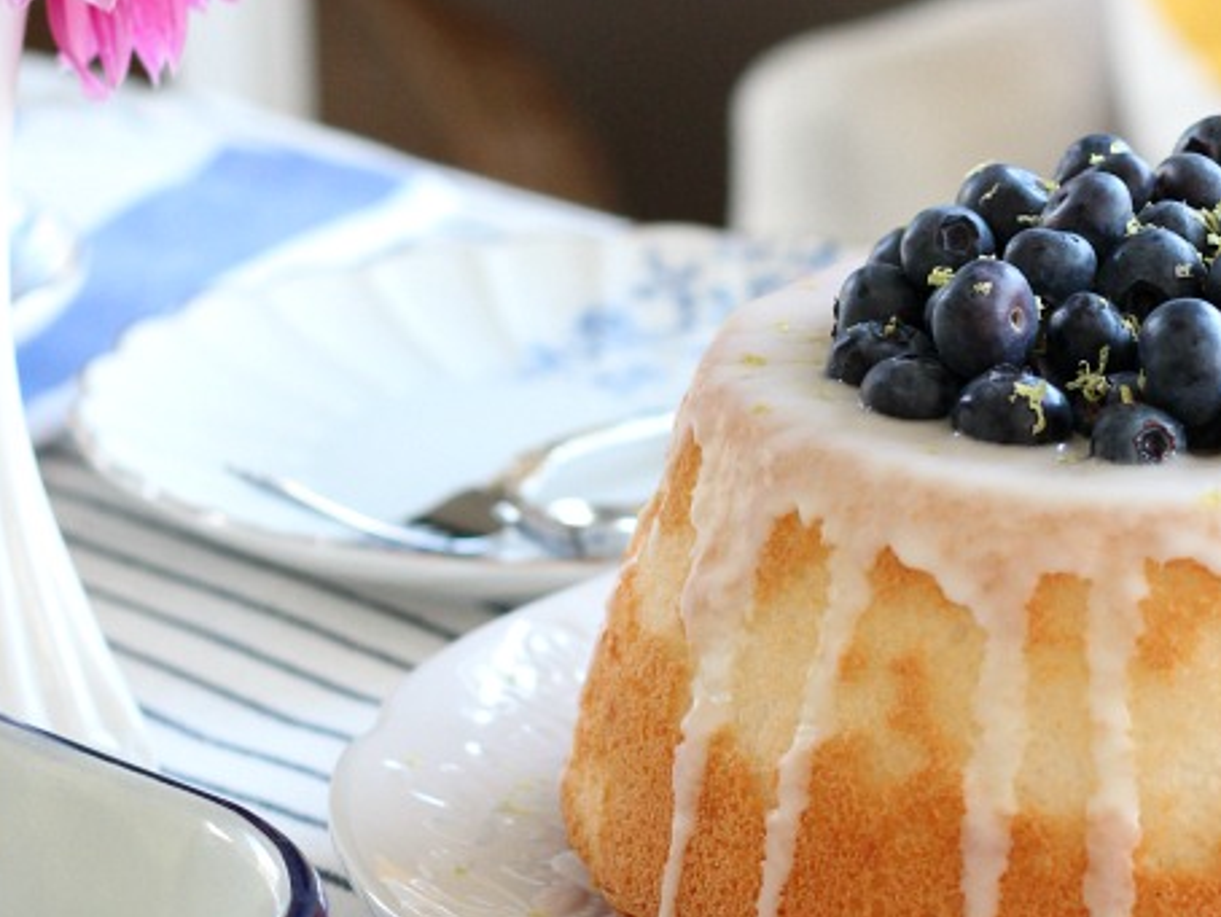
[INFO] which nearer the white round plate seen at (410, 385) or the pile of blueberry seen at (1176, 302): the pile of blueberry
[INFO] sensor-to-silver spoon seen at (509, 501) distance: 1073mm
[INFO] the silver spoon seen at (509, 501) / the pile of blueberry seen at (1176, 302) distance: 242mm
